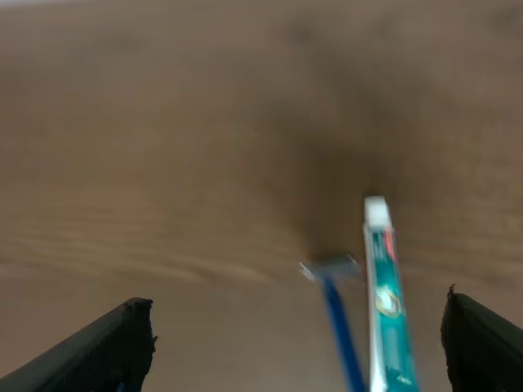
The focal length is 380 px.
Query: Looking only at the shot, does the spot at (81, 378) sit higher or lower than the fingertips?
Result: lower
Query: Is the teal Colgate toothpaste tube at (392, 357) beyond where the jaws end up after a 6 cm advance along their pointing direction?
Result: yes
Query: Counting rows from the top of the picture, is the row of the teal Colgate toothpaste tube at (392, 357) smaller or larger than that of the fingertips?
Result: larger
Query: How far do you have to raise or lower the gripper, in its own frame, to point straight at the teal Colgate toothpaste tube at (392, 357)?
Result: 15.1 cm down
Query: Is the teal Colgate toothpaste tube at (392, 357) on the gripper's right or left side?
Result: right
